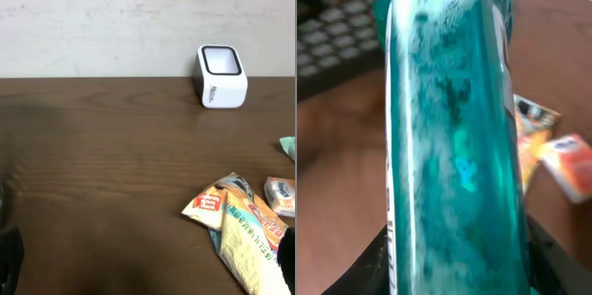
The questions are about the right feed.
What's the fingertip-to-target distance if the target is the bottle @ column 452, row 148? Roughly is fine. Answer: approximately 5 cm
